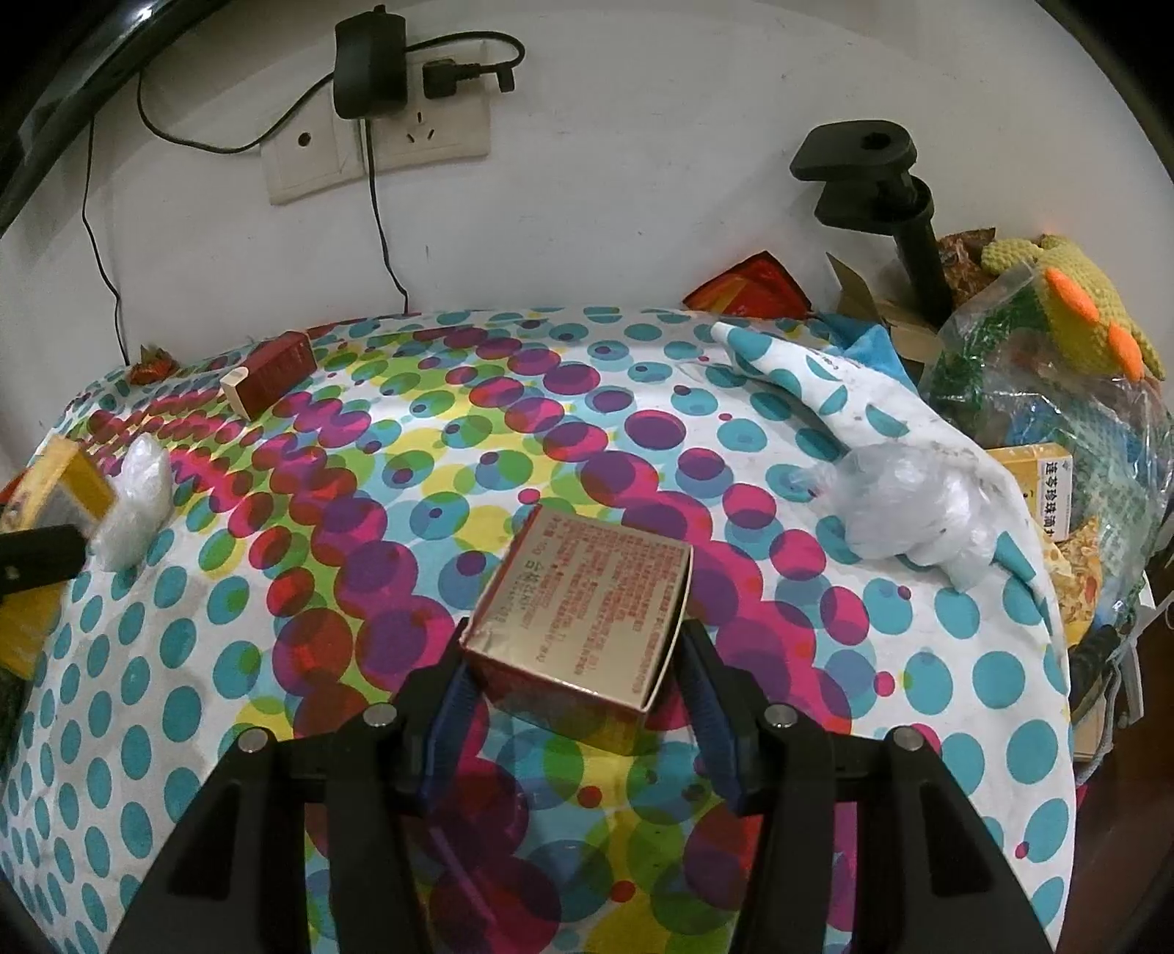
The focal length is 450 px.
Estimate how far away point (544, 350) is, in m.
0.256
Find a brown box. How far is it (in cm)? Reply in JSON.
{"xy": [584, 613], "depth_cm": 9.5}
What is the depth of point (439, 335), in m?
0.276
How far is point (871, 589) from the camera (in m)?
0.142
